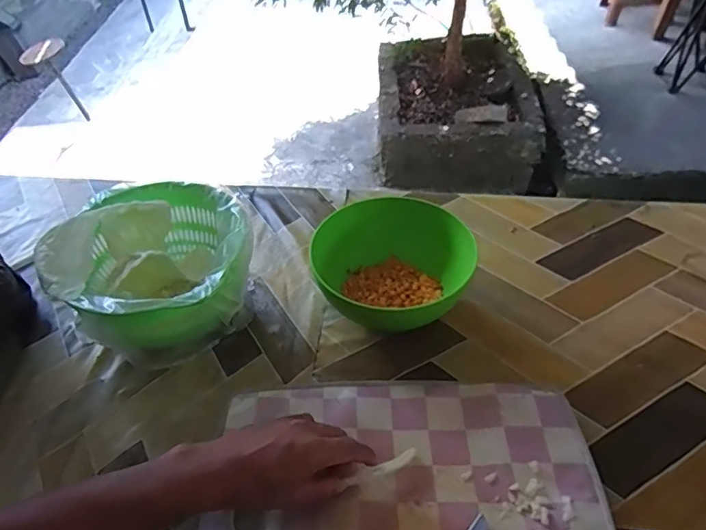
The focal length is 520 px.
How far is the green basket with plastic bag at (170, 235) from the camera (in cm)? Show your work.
Edges: (33, 257), (252, 257)
Real size ≈ 26.4 cm
Size in pixels = 252 − 33 = 219 px
Depth = focal length × real size ÷ size in pixels = 520 × 26.4 ÷ 219 = 62.7 cm
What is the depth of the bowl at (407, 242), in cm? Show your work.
Edges: (309, 264), (477, 264)
Real size ≈ 20.3 cm
Size in pixels = 477 − 309 = 168 px
Depth = focal length × real size ÷ size in pixels = 520 × 20.3 ÷ 168 = 62.8 cm
